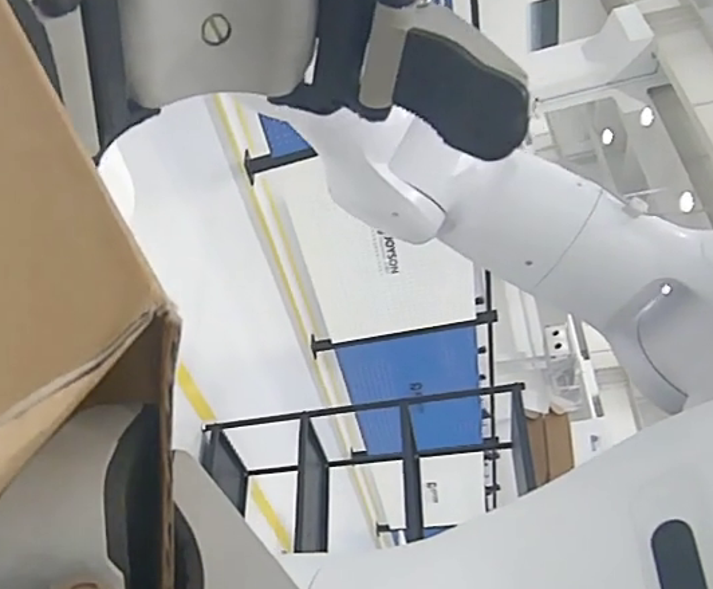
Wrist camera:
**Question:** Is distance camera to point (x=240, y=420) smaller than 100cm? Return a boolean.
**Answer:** false

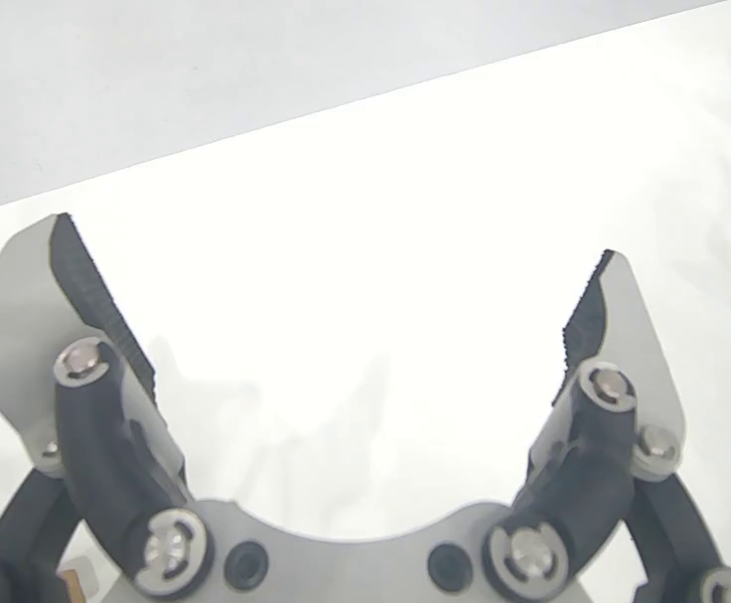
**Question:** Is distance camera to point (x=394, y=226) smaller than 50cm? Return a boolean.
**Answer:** true

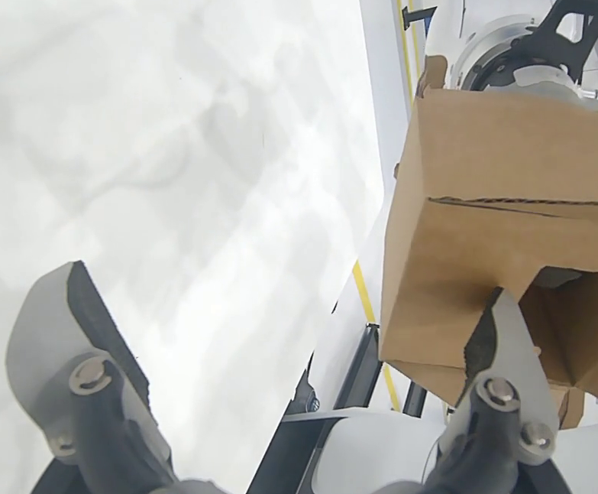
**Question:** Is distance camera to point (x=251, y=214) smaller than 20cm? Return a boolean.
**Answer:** false

